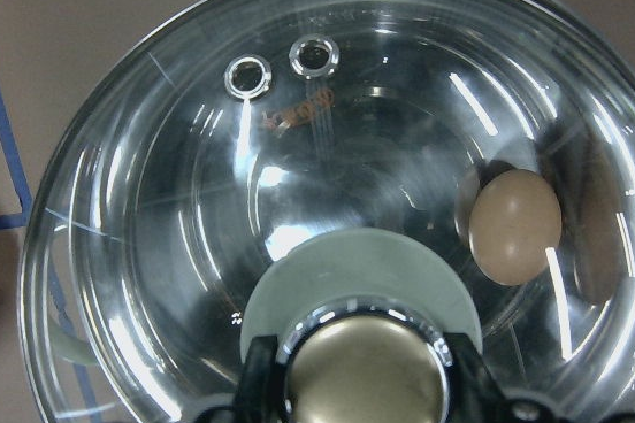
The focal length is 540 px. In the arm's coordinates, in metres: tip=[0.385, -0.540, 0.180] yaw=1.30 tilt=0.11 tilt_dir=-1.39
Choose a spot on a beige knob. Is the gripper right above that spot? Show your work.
Beige knob: at (362, 378)
Where the gripper would land: (358, 363)
Gap right in the picture ≈ 0.002 m
Gap up in the picture ≈ 0.011 m, ignoring height (the point only appears below the landing spot because of the viewpoint)
Picture right, in the arm's axes = (cos(yaw), sin(yaw)) = (cos(1.30), sin(1.30)) = (0.267, 0.964)
Picture up, in the arm's axes = (-sin(yaw), cos(yaw)) = (-0.964, 0.267)
Move = gap right * picture right + gap up * picture up = 0.002 * (0.267, 0.964) + 0.011 * (-0.964, 0.267) = (-0.010, 0.005) m
New position = tip + move = (0.385, -0.540) + (-0.010, 0.005) = (0.375, -0.535) m
Length of the move = sqrt((-0.010)^2 + 0.005^2) = 0.011 m
Lined up (within 0.02 m)? 0.011 < 0.02, so yes
